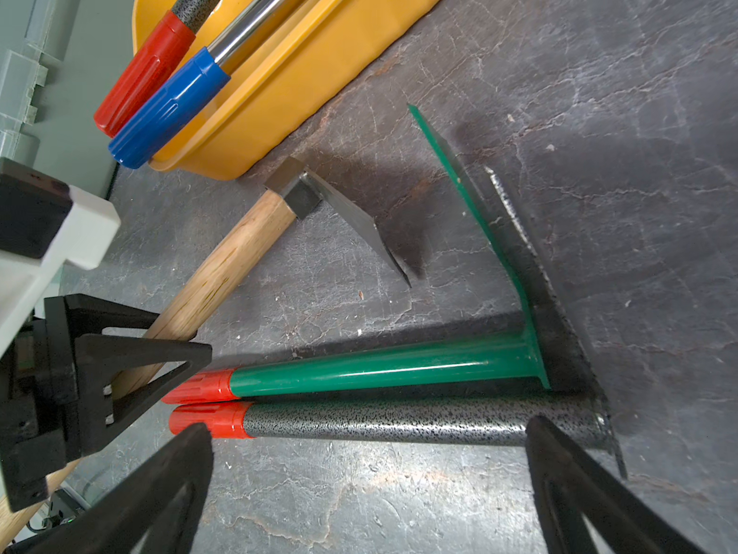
How much extra depth does pixel (281, 294) have over the small hoe at (233, 258)?
Answer: 53 mm.
How far away does the table at (655, 190) sit from the point where this was shot?
Answer: 154 mm.
Not the pixel distance, the real one: how far is pixel (634, 416) from the storage box at (273, 101)?
Answer: 278 mm.
Say the depth of the green hoe at (376, 367).
Answer: 194 mm.
From the camera's point of view, is the storage box at (273, 101) or pixel (218, 237) farther away?
Answer: Pixel (218, 237).
Pixel (462, 390) — depth?
Answer: 187 mm.
If I'm looking through this camera, how far away is pixel (232, 104)?
Answer: 214 mm.
